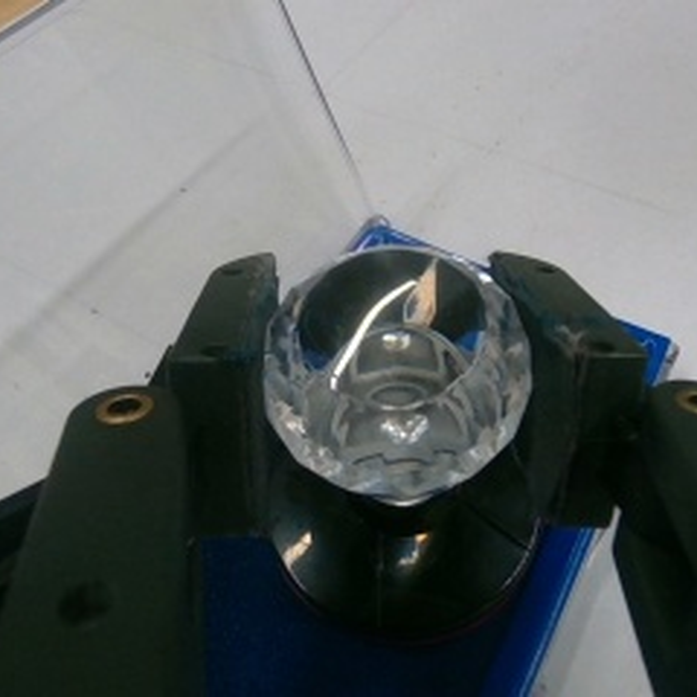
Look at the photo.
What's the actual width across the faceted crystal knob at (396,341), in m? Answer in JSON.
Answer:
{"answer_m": 0.04}
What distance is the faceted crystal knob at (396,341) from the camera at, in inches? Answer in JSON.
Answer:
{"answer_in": 3}
